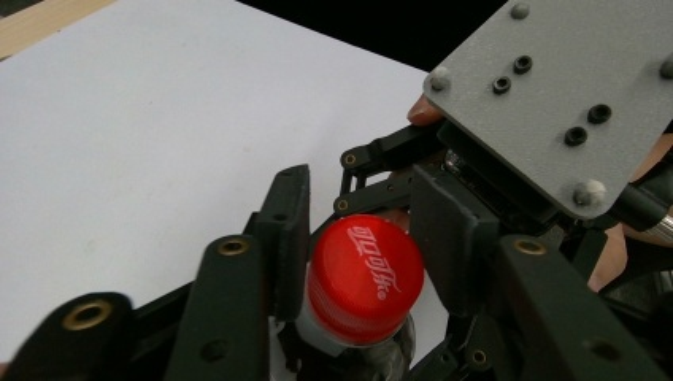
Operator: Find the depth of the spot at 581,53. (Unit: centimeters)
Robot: 9.1 cm.
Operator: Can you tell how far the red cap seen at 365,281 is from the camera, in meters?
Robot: 0.097 m.
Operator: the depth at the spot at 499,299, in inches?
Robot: 2.8 in.
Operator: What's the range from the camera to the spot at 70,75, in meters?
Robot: 0.348 m.
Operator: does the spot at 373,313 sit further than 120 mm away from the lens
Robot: No.
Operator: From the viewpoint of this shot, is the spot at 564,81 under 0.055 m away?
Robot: No.
